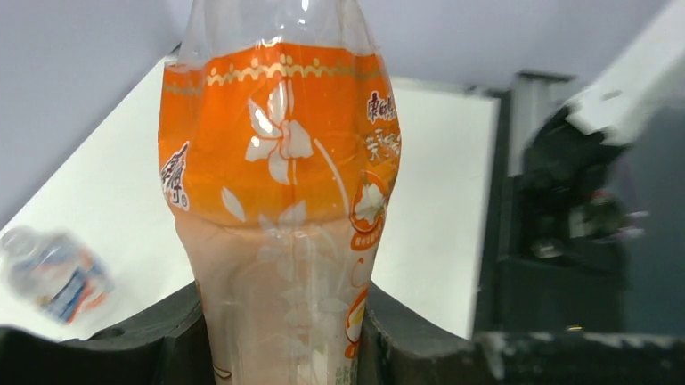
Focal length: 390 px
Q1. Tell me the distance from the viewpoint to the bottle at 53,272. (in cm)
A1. Roughly 36.0 centimetres.

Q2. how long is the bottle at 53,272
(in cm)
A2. 12.9 centimetres, roughly.

